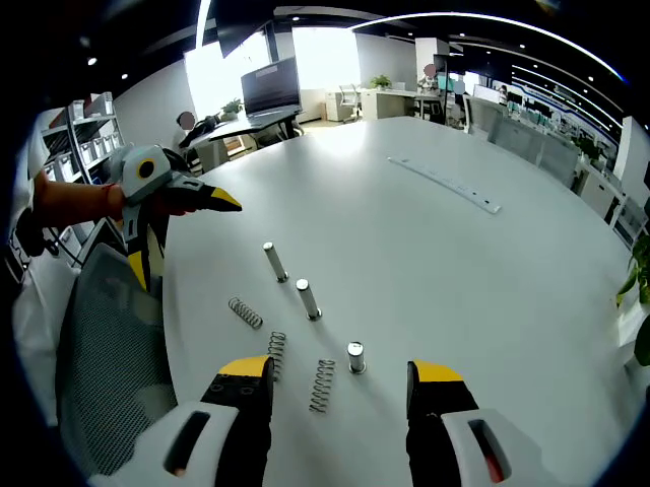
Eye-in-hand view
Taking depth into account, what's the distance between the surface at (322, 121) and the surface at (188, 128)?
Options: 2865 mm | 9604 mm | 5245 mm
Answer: 2865 mm
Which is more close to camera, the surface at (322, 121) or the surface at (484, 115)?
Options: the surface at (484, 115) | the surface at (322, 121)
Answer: the surface at (484, 115)
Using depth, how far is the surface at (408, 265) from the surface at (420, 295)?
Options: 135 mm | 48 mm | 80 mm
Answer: 48 mm
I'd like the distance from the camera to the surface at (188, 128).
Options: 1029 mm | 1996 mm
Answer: 1996 mm
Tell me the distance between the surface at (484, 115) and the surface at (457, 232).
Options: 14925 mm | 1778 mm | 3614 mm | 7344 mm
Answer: 1778 mm
